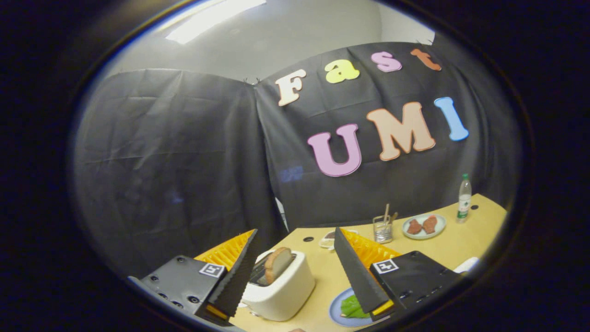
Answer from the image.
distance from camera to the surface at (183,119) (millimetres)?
625 mm
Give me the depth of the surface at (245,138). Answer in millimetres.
964 mm
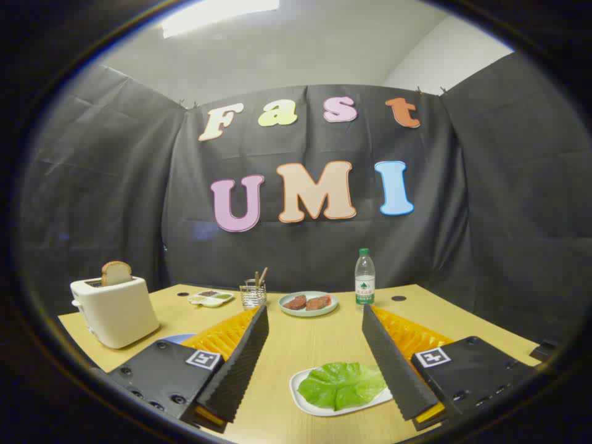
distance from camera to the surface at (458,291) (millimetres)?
748 mm
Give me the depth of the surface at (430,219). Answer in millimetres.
814 mm
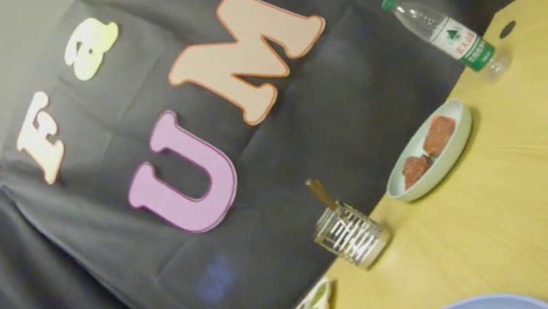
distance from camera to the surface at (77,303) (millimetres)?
769 mm
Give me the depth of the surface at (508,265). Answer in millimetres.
182 mm
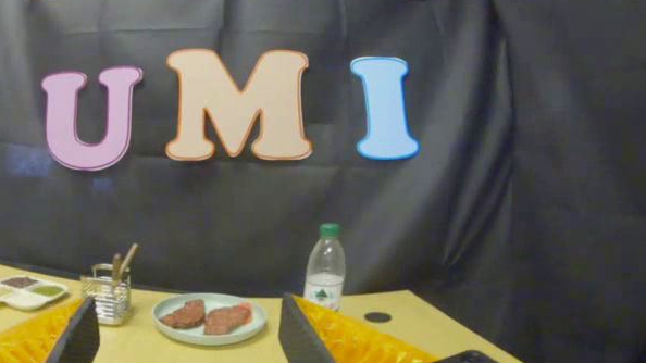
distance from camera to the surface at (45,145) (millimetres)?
760 mm
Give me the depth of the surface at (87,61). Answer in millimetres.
785 mm
